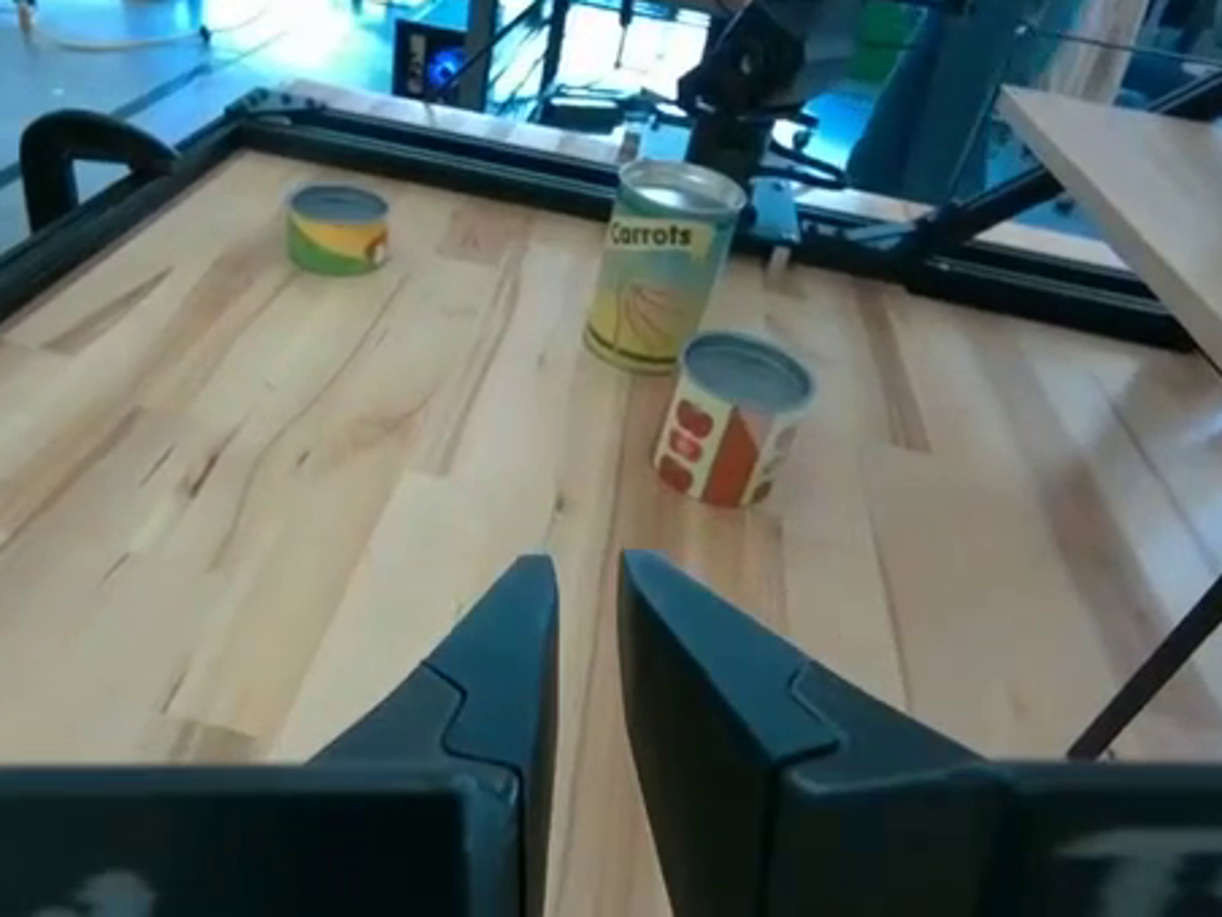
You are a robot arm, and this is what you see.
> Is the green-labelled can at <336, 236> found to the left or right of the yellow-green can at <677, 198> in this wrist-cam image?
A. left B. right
A. left
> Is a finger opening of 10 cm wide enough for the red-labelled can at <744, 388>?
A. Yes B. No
A. Yes
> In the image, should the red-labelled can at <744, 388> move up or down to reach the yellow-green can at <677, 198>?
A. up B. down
A. up
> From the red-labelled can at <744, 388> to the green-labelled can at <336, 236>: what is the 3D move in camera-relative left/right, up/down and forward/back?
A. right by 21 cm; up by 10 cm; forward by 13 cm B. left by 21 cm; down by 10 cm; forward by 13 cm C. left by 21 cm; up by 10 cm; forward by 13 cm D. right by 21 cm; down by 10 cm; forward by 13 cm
C. left by 21 cm; up by 10 cm; forward by 13 cm
